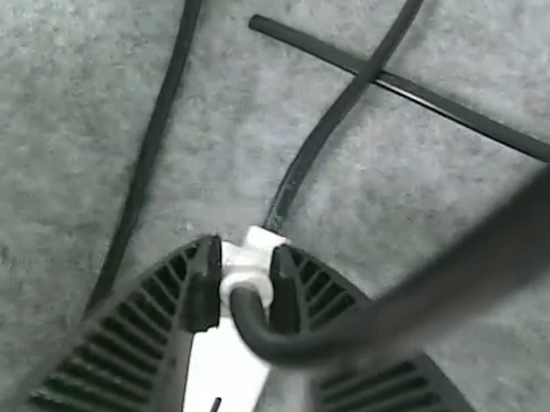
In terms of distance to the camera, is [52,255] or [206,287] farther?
[52,255]

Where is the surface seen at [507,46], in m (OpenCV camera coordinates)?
(0.068, -0.047, 0.176)

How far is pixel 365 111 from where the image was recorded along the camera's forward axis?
0.182m

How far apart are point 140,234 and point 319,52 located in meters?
0.079

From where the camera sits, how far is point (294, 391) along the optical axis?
0.180 meters

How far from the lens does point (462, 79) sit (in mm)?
178

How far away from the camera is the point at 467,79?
177 mm

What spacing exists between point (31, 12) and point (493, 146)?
159 mm

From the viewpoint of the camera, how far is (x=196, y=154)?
0.622 feet

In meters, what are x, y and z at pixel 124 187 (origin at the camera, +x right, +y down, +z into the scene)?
(-0.048, -0.006, 0.193)

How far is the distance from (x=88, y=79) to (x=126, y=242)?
5.6cm

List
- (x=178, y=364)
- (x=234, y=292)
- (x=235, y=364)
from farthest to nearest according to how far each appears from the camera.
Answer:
(x=235, y=364), (x=234, y=292), (x=178, y=364)

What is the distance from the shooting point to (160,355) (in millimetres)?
99

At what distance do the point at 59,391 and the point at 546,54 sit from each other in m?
0.155

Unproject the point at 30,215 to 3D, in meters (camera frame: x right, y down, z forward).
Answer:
(-0.080, 0.003, 0.199)

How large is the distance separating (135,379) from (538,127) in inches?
5.28

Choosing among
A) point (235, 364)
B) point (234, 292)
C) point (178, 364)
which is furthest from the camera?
point (235, 364)

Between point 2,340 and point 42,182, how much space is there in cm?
5.1

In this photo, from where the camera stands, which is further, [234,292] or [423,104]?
[423,104]

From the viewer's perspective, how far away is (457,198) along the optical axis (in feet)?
0.577

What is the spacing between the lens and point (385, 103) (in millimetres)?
181

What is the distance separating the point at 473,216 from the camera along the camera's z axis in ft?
0.574

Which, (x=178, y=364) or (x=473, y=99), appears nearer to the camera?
(x=178, y=364)
